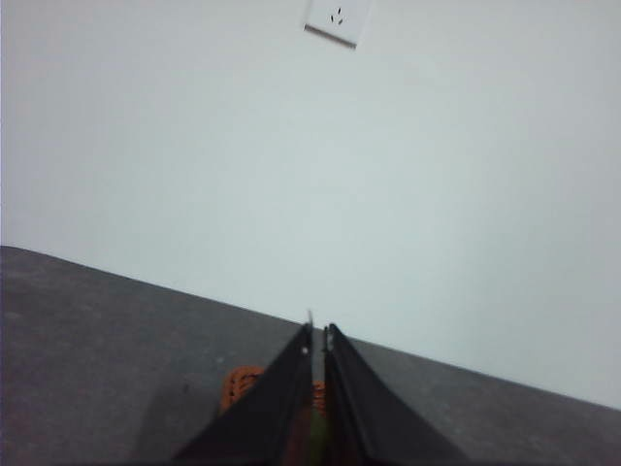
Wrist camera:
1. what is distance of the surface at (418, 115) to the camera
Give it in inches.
About 29.2 in
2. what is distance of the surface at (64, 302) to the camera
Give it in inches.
About 22.7 in
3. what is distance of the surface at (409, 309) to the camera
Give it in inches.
About 31.8 in
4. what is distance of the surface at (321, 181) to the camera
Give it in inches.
About 29.1 in
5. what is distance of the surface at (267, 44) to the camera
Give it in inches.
About 27.1 in
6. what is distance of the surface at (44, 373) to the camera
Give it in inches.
About 16.6 in
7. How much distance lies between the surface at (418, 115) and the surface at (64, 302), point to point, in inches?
About 23.5 in
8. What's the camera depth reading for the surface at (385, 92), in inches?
About 28.6 in
